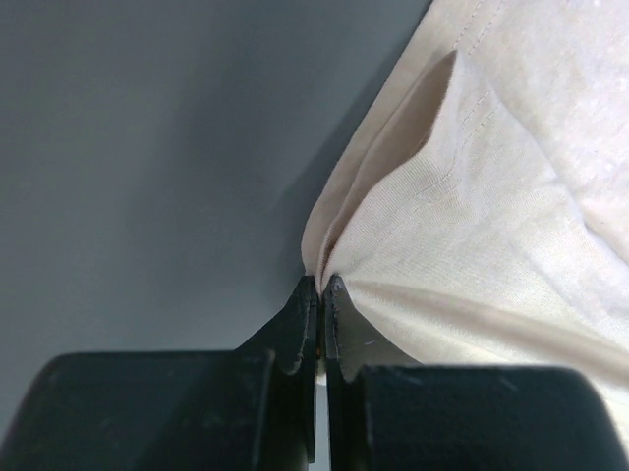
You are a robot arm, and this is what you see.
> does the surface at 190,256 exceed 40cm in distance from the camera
No.
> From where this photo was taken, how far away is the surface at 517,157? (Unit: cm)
The depth is 14.7cm.
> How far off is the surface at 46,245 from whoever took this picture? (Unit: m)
Maybe 0.135m.
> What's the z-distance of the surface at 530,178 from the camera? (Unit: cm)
The camera is 15.0cm from the surface at 530,178.
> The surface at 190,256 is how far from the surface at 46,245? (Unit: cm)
approx 5.0cm
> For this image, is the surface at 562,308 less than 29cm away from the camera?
Yes.
